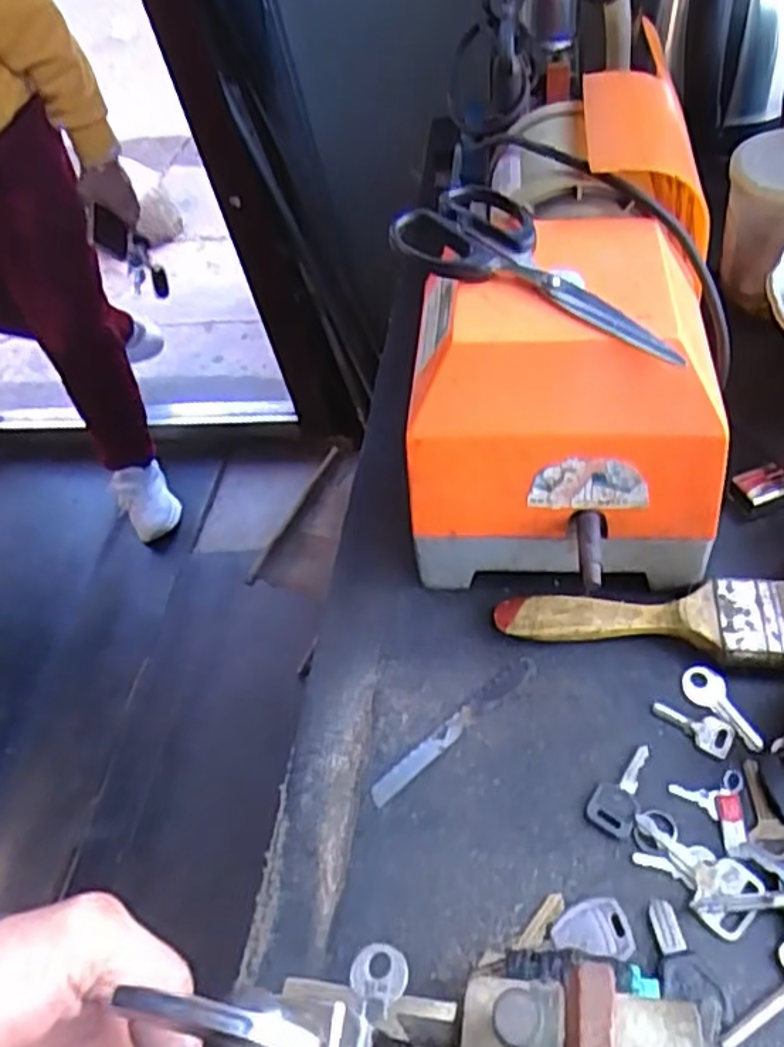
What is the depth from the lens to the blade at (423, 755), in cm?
39.8
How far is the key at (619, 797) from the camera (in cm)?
37.9
